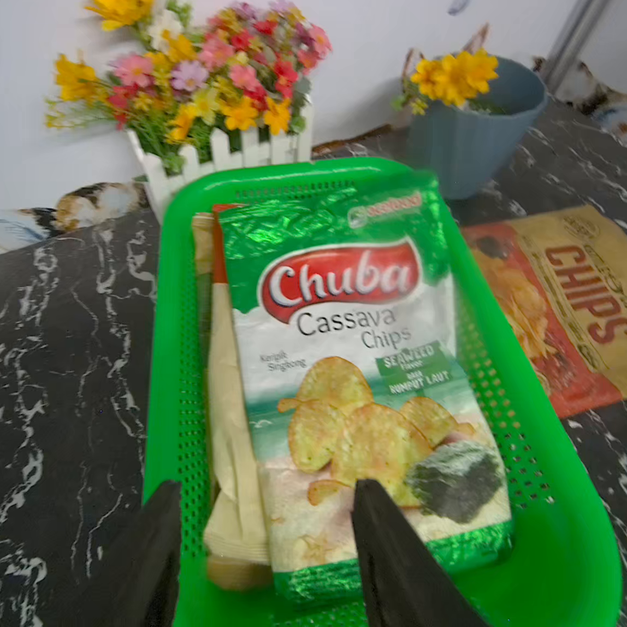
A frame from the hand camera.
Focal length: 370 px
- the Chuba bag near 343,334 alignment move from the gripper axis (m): 0.056 to the right and 0.072 down
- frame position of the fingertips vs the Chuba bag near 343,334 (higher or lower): lower
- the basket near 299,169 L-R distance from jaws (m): 0.028 to the right
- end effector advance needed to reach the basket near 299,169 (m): 0.332
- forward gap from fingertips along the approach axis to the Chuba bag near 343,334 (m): 0.184
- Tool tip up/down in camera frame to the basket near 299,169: up
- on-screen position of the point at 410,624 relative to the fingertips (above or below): below
